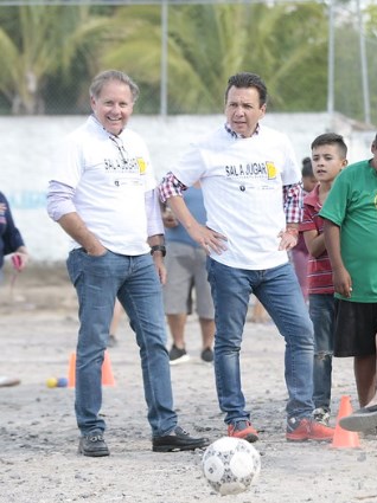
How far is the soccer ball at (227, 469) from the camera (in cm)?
1325.0
